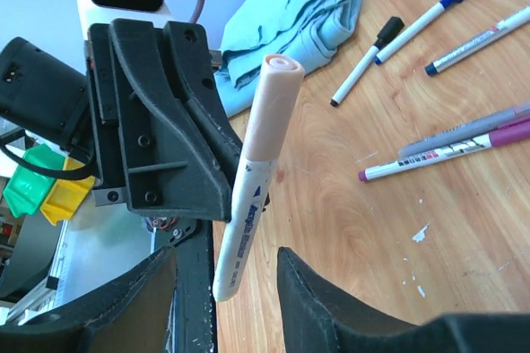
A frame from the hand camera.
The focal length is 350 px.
How far should the end effector advance along its axis to be level with the purple-ended pen at x=515, y=133?
A) 7 cm B) 4 cm C) 18 cm D) 11 cm
D
With 8 cm more along my pointing direction, would I still be short of the grey pen at x=479, y=126?
A) Yes B) No
A
How far left or right of the fingertips is the grey pen at x=479, y=126?
A) right: 18 cm B) left: 18 cm
A
Side offset from my fingertips to the purple-ended pen at x=515, y=133?
A) left: 19 cm B) right: 19 cm
B
